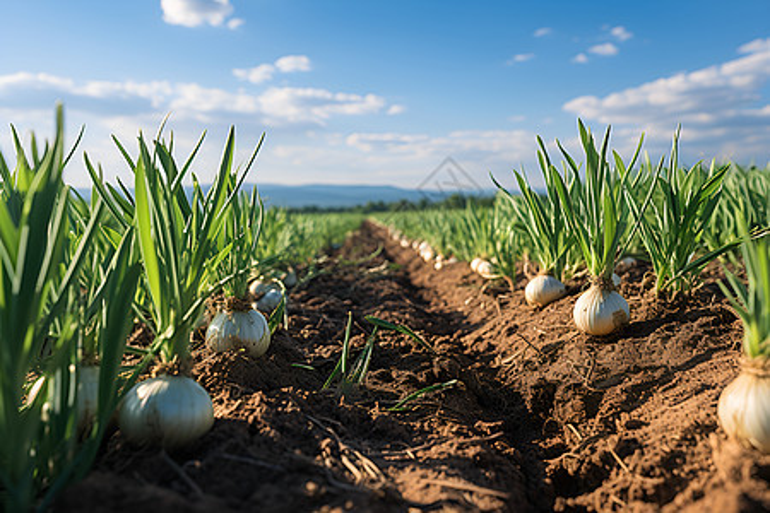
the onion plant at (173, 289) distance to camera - 587 millimetres
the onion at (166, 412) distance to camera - 560 millimetres
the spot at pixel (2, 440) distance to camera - 503 millimetres
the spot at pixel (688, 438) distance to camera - 589 millimetres
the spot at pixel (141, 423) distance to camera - 560 millimetres
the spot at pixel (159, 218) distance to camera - 582 millimetres
